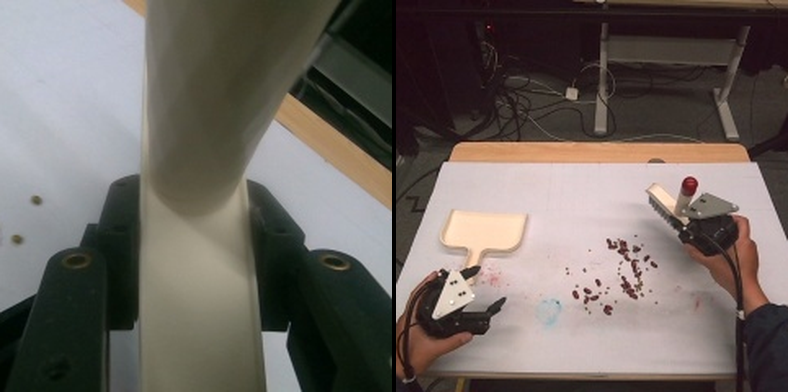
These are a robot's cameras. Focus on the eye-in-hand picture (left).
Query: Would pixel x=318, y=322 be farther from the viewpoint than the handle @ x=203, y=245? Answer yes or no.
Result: No.
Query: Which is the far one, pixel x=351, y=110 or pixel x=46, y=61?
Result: That would be pixel x=351, y=110.
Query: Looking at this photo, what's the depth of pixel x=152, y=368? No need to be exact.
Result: Looks like 7 centimeters.
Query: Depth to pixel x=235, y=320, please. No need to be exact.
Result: Approximately 8 centimeters.
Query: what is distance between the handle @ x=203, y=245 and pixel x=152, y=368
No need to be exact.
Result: 3 centimeters or so.
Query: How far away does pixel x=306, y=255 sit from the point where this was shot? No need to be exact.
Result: Roughly 8 centimeters.
